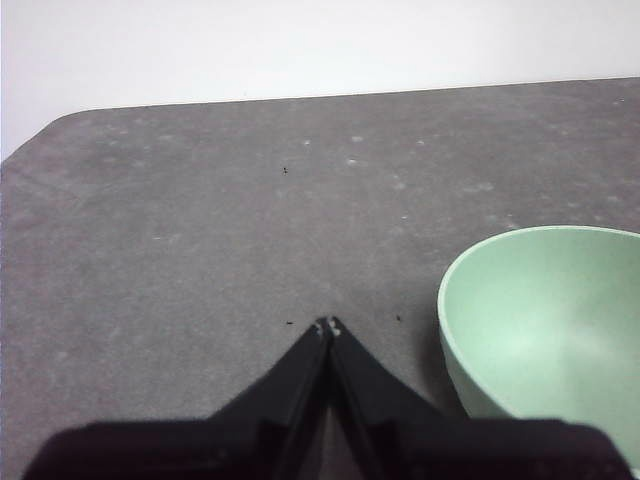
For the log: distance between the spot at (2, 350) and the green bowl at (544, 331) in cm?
33.8

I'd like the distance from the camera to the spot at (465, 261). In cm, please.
23.2

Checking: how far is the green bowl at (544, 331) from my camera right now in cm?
26.6

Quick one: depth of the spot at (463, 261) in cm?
23.0

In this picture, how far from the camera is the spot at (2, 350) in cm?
29.4

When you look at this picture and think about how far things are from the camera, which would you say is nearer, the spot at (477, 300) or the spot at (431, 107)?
spot at (477, 300)

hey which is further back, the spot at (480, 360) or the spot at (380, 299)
spot at (380, 299)

